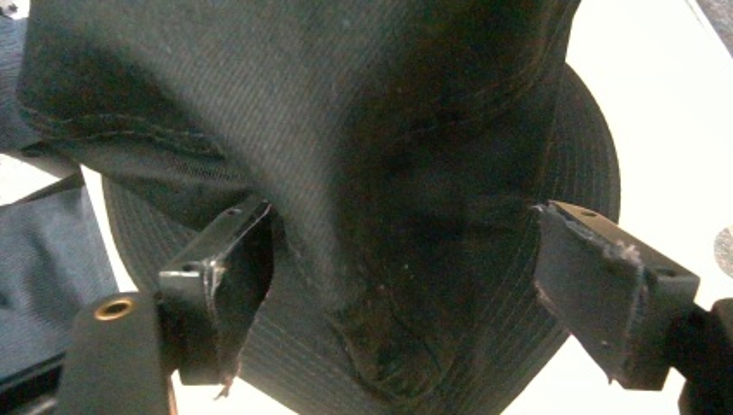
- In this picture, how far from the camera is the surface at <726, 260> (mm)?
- The camera is 321 millimeters from the surface at <726, 260>.
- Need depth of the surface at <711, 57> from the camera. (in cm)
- I'd say 35.5 centimeters.
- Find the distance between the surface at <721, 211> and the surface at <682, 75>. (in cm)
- Around 13.3 centimeters.
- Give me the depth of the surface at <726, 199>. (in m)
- The depth is 0.330 meters.
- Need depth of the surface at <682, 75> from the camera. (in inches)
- The camera is 13.9 inches from the surface at <682, 75>.
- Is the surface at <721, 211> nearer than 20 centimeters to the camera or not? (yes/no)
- no
